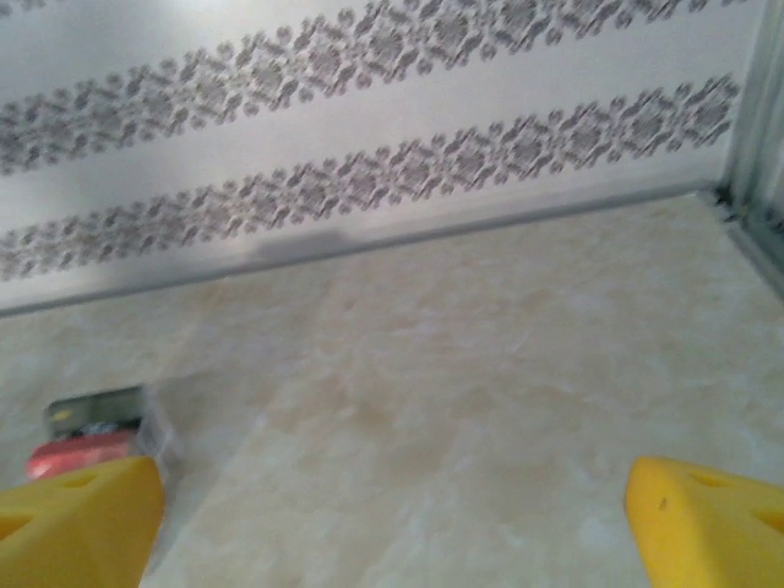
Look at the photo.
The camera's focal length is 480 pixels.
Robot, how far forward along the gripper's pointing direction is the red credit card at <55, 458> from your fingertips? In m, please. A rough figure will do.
About 0.20 m
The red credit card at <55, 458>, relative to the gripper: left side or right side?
Left
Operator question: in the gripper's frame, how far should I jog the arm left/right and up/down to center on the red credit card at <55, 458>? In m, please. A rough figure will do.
0.25 m to the left / 0.19 m down
